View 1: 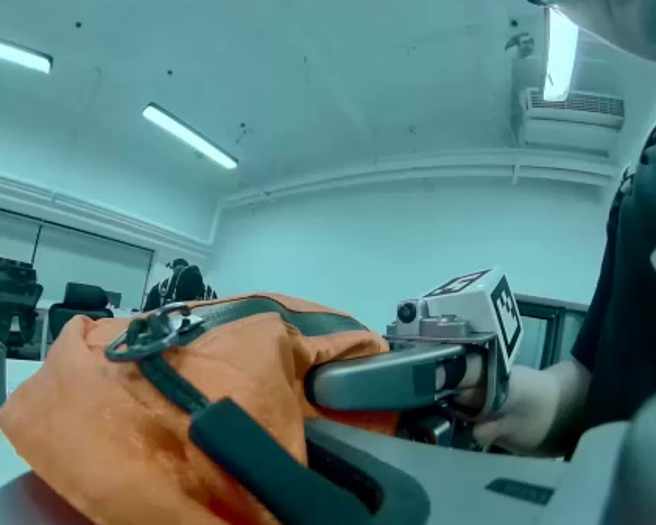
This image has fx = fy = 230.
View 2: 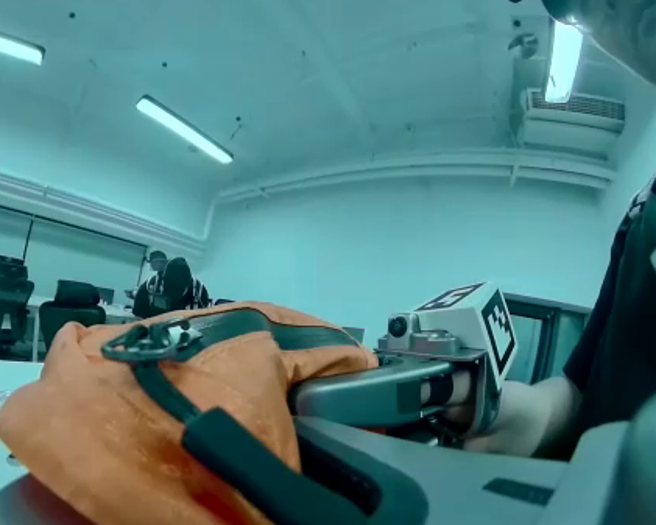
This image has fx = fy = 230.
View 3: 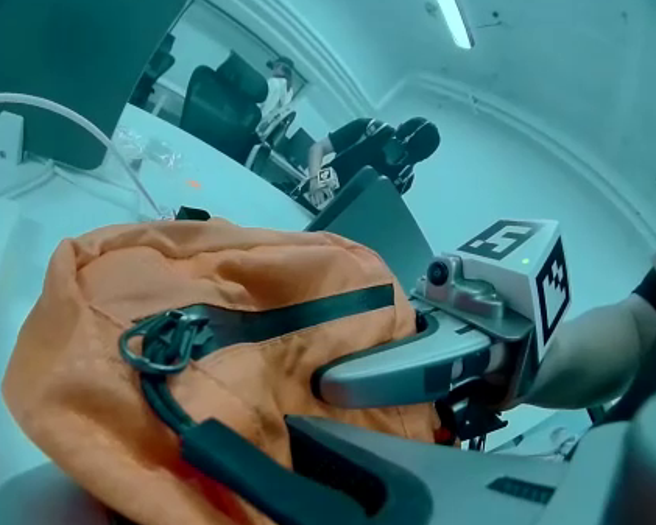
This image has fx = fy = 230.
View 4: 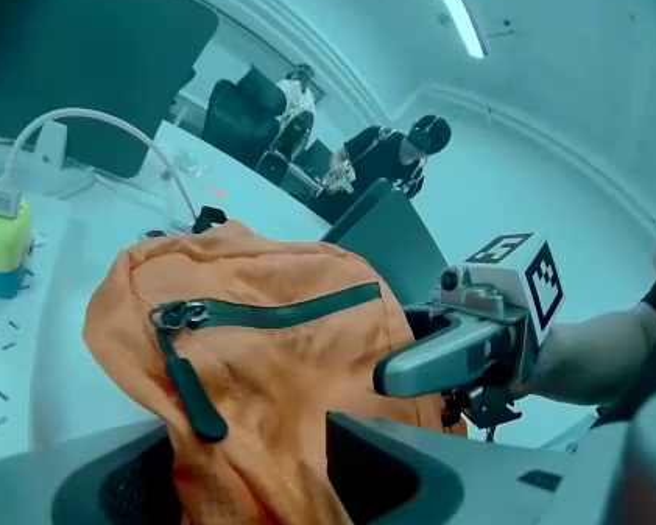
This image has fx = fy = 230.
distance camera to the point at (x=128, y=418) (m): 0.09
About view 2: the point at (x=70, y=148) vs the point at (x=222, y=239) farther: point at (x=222, y=239)
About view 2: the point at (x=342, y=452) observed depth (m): 0.06
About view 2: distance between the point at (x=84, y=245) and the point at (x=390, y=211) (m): 3.93
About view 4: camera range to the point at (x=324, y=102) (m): 3.05
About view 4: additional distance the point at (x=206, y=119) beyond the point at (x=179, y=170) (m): 0.58
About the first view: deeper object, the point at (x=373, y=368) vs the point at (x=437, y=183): point at (x=437, y=183)
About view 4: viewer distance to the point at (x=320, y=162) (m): 3.10
